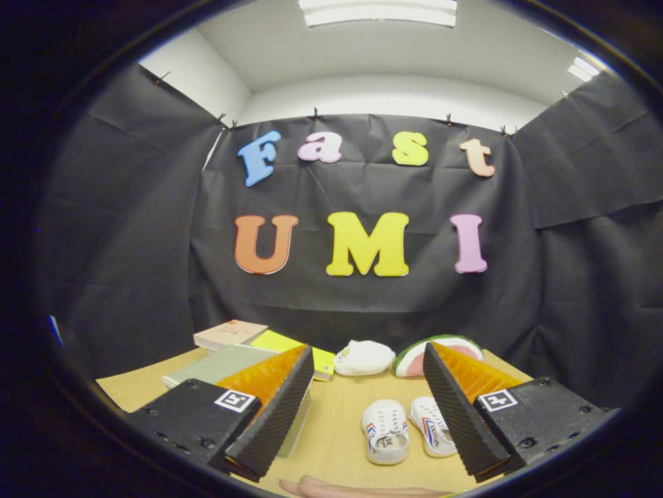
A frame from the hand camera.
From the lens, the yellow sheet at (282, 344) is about 63 cm away.
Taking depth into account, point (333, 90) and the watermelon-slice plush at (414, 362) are 165 cm apart.
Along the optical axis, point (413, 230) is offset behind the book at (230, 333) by 27 cm.
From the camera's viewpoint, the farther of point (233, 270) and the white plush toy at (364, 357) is point (233, 270).
